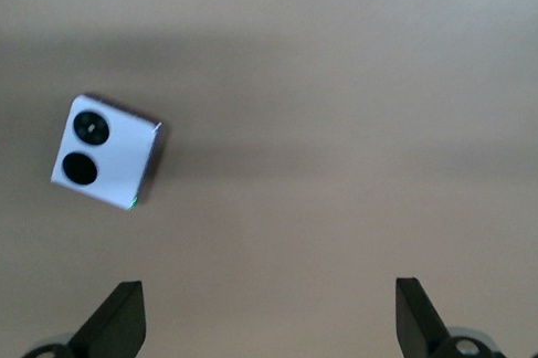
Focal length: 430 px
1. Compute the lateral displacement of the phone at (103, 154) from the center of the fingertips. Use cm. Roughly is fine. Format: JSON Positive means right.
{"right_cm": -15}
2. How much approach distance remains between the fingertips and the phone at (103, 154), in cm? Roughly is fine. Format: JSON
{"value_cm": 20}
